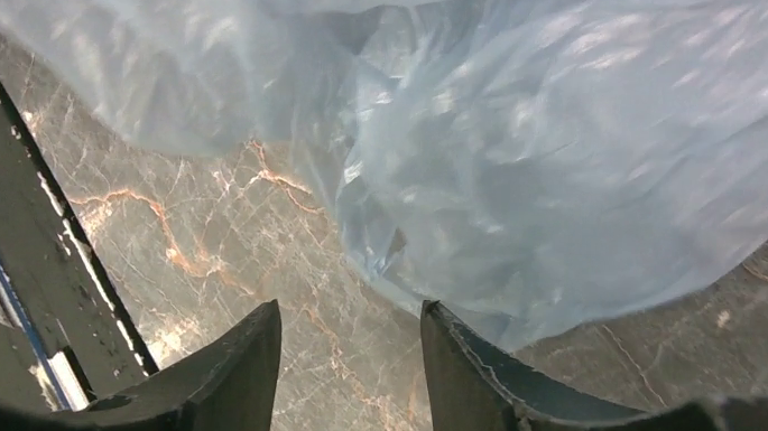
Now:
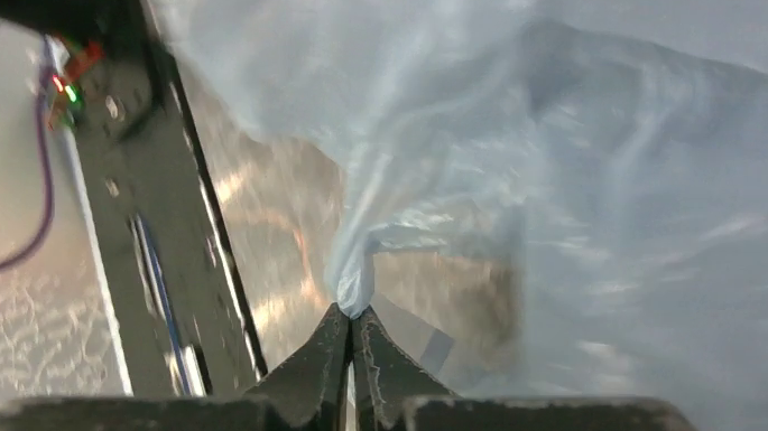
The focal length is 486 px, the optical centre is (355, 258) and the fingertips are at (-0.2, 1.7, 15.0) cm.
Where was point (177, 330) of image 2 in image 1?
[40, 337]
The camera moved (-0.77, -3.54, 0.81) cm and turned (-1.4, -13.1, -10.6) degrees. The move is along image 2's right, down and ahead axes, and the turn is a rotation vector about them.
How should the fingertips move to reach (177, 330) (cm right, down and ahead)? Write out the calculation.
Same point in image 1: (40, 337)
Lens distortion: small
Corrected for the turn = (40, 337) rotated by (1.4, 13.1, 10.6) degrees = (173, 274)
Shift in y = 274 - 330 = -56 px
Pixels from centre = 274 - 258 = 16 px
Depth = (focal length × move down - pixels from centre × move ahead) / shift = (486 × (-3.54) - 16 × 0.81) / (-56) = (-1720.44 - 12.96) / (-56) = -1733.4 / (-56) = 31.0 cm
Right of the camera = (x - centre x) × depth / focal length = (177 - 355) × 31.0 / 486 = -11.4 cm
Down from the camera = (y - centre y) × depth / focal length = (330 - 258) × 31.0 / 486 = 4.6 cm
Offset = (right, down, depth) - fingertips = (-11.4, 4.6, 31.0) - (-0.2, 1.7, 15.0) = (-11.2, 2.9, 16.0) cm
Would the fingertips close on that exact spot? no
